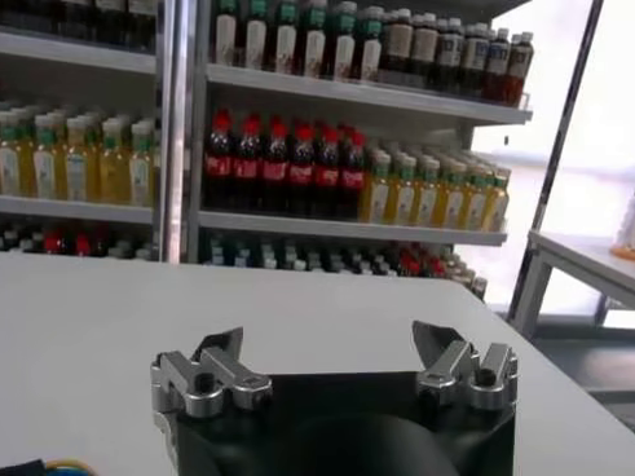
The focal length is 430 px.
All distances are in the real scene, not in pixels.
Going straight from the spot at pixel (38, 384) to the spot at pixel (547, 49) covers 1.91 m.
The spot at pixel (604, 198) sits 2.02 m from the camera.
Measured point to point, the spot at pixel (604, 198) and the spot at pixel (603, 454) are 2.07 m apart.
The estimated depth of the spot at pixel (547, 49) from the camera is 1.64 m.
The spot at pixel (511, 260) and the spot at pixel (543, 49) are 0.87 m apart.
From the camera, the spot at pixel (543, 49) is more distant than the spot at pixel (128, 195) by 0.56 m.
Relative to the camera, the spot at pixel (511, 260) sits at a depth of 1.92 m.
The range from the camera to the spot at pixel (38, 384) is 0.34 m.
